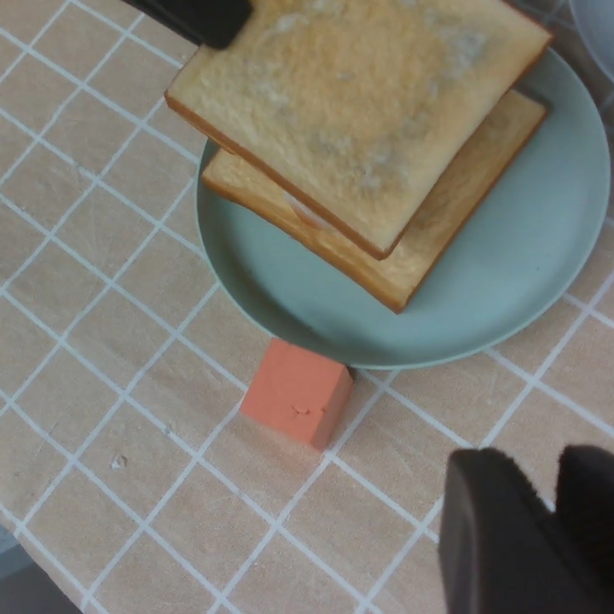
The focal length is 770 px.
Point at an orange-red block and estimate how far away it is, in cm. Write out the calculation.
Position in the image: (298, 402)
Edges: (255, 373), (342, 413)
Span in pixels = sqrt((342 - 255)**2 + (413 - 373)**2) = 96 px
Real span ~ 4.3 cm
Depth = focal length * real span / span in pixels = 770 * 4.3 / 96 = 34.5 cm
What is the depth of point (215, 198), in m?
0.39
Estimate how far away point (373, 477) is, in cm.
34.0
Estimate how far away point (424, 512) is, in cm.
33.0
